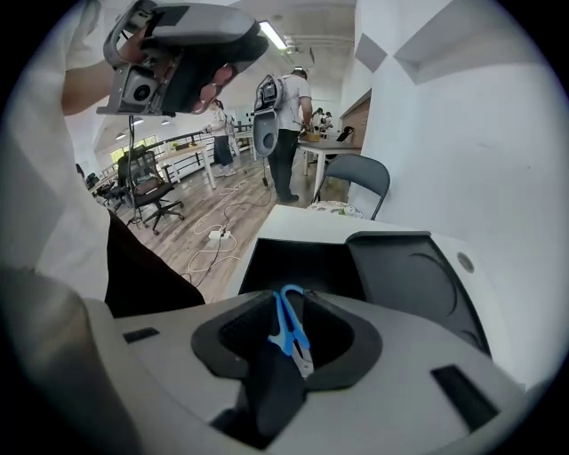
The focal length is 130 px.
Q1. What's the range from the camera to point column 252, row 194? Answer in a sentence.
A1. Point column 252, row 194 sits about 1977 millimeters away.

Q2. Give me the range from the camera to point column 231, row 171. Tell me briefly.
A2. Looks like 2574 millimeters.

Q3. what's the real distance point column 252, row 194 to point column 407, row 167
Tell me briefly.
A3. Around 1862 millimeters.

Q4. Report the depth value at point column 246, row 276. Tell me briefly.
A4. Maybe 126 millimeters.

Q5. what is distance of point column 267, row 299 to the camera
Tell me briefly.
A5. Roughly 92 millimeters from the viewpoint.

Q6. Let me know whether point column 320, row 220 is farther from the camera than 120 millimeters. Yes or no?
A6. yes

Q7. Camera-to-point column 407, row 167 range? Tell me briefly.
A7. 592 millimeters, roughly.

Q8. Estimate the distance that separates point column 231, row 171 and point column 205, row 284. Tell me briefly.
A8. Roughly 2373 millimeters in a straight line.

